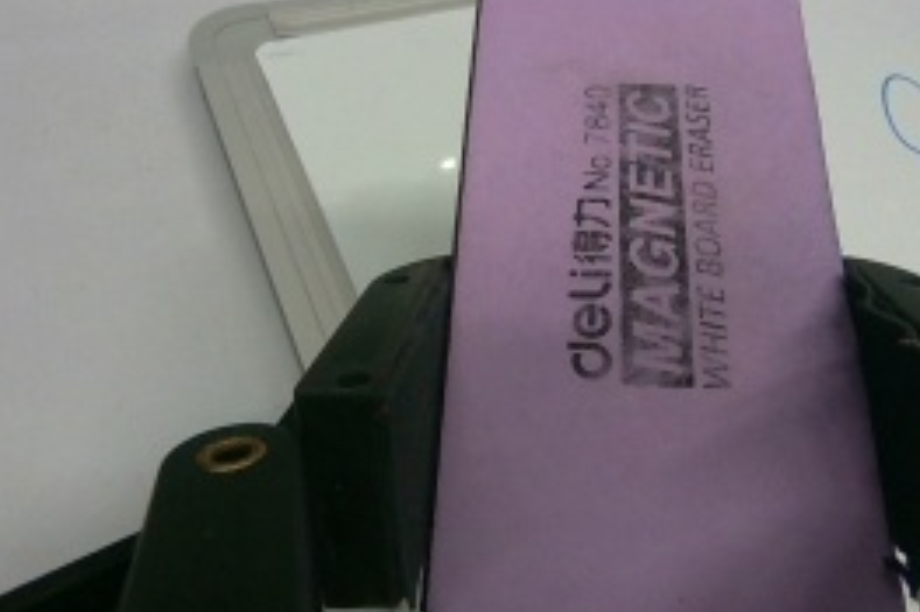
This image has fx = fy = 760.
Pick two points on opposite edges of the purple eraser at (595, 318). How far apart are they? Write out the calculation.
Real size ≈ 4.8 cm
Edges: (453, 318), (848, 318)
Size in the image = 848 − 453 = 395 px
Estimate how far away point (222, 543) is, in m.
0.057
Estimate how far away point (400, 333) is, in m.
0.081
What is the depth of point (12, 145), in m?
0.202
